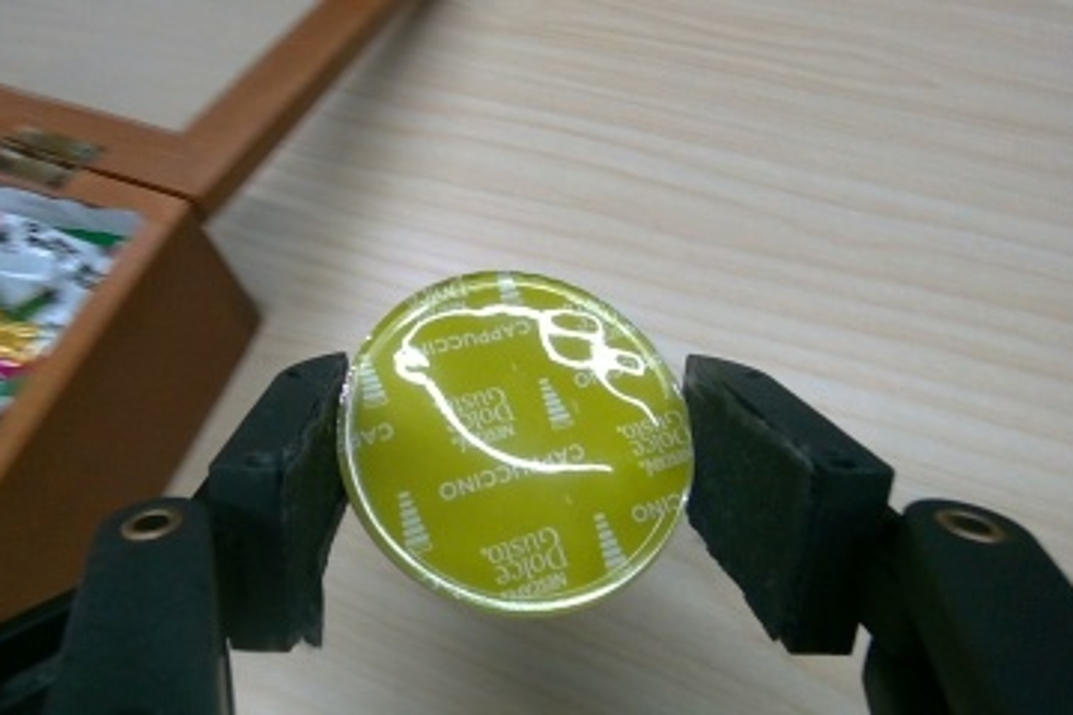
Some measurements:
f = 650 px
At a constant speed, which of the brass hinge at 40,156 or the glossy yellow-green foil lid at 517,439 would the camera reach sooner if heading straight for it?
The glossy yellow-green foil lid
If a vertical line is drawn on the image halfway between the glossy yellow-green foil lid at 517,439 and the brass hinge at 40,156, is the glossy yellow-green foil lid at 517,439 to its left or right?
Right
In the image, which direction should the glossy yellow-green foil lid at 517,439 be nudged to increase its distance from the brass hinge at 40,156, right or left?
Right
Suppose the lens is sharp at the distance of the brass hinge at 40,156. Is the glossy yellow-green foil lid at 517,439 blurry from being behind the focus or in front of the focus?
In front of the focus
